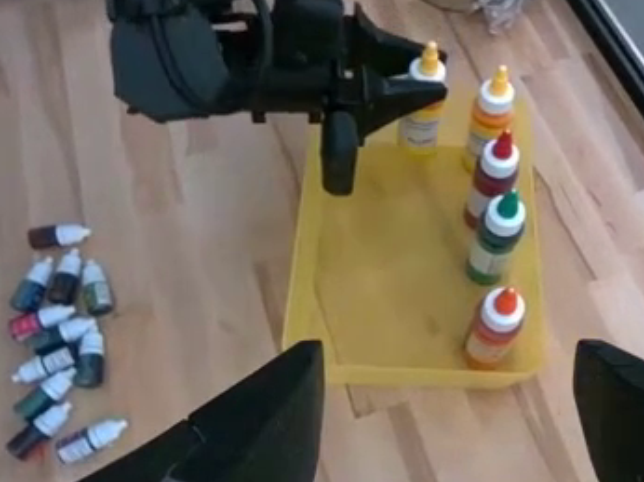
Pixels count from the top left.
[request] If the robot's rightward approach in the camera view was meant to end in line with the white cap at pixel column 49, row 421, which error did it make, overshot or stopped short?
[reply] Overshot.
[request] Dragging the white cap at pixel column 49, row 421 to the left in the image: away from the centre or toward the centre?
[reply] Away from the centre.
